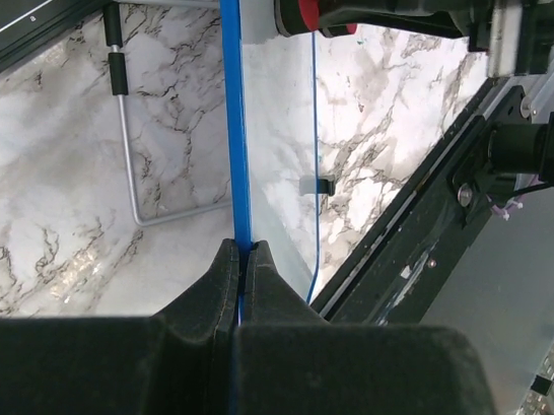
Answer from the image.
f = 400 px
<question>i need the depth for the spot at pixel (276,58)
I need it in cm. Tell me briefly.</question>
<answer>The camera is 18.6 centimetres from the spot at pixel (276,58).</answer>
<question>Estimate depth: the spot at pixel (12,250). I need it in cm. Tell me briefly.</question>
<answer>It's about 23.5 centimetres away.</answer>
<question>Guess how far the spot at pixel (274,213) is from the lens. I need it in cm. Tell me briefly.</question>
<answer>Approximately 18.4 centimetres.</answer>
<question>Is the separation between the spot at pixel (500,270) and the camera under 40 centimetres?</question>
<answer>No.</answer>
<question>In this photo, does the spot at pixel (465,320) lie less than 100 centimetres from the point the shot was taken from?</question>
<answer>Yes.</answer>
<question>Is the spot at pixel (516,394) nearer the camera than the spot at pixel (464,275) is?</question>
<answer>No.</answer>
<question>If I drew a straight line from the spot at pixel (465,320) to the spot at pixel (274,213), how long would it be in cm? Tell me briefly.</question>
<answer>Approximately 48.1 centimetres.</answer>
<question>Estimate the distance that separates the spot at pixel (516,394) and the spot at pixel (12,250). I need it in cm. Tell me briefly.</question>
<answer>79.7 centimetres or so.</answer>
